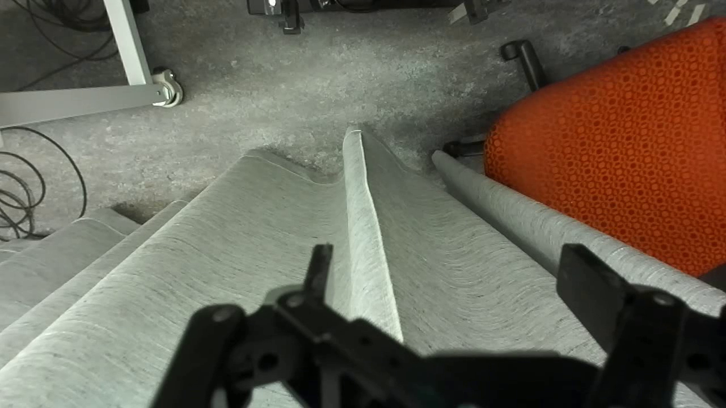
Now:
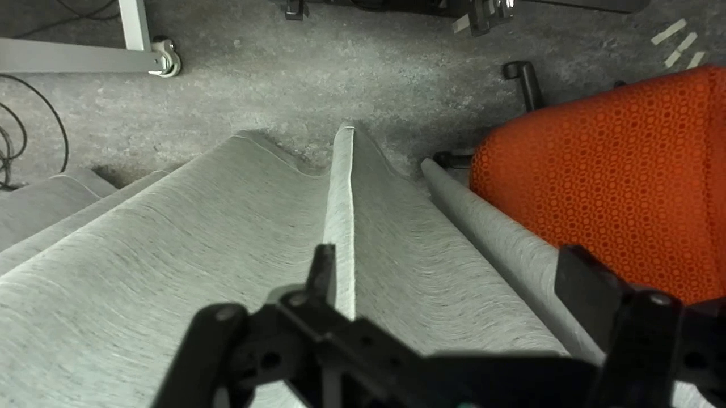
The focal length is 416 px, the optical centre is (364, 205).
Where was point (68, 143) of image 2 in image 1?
[85, 184]
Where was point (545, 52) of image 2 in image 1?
[542, 28]
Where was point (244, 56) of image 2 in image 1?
[242, 75]
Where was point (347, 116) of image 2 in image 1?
[352, 119]
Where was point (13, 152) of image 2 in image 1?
[34, 200]
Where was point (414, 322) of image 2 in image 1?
[453, 317]
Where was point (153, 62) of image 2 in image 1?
[156, 94]
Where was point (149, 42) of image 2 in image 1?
[150, 75]
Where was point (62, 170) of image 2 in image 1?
[83, 212]
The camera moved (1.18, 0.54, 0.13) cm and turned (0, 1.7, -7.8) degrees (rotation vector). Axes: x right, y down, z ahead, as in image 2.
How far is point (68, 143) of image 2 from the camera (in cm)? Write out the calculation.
Match in image 1: (85, 184)
Lens distortion: small
With the camera's turn undone = (85, 184) rotated by (0, -1.7, 7.8) degrees = (72, 144)
Parallax in x = 72 - 68 = 4 px, too small to triangulate
Depth ≈ 145.5 cm
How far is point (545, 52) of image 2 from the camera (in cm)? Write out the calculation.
Match in image 1: (542, 28)
Lens distortion: small
With the camera's turn undone = (542, 28) rotated by (0, -1.7, 7.8) degrees = (550, 55)
Parallax in x = 550 - 545 = 5 px, too small to triangulate
Depth ≈ 131.8 cm
